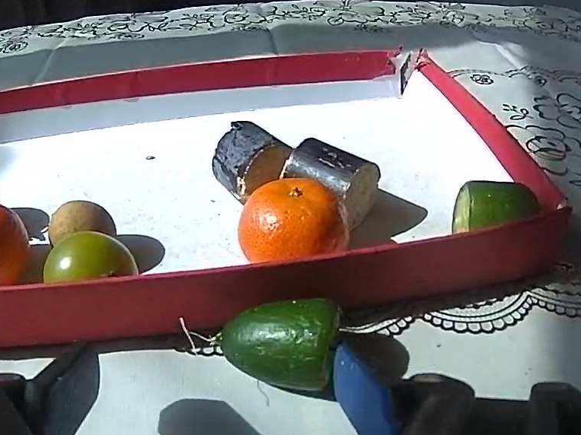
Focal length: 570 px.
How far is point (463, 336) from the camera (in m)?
0.194
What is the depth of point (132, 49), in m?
0.477
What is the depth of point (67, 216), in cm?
22.5
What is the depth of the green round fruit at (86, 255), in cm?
20.9
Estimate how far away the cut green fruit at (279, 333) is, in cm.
18.3
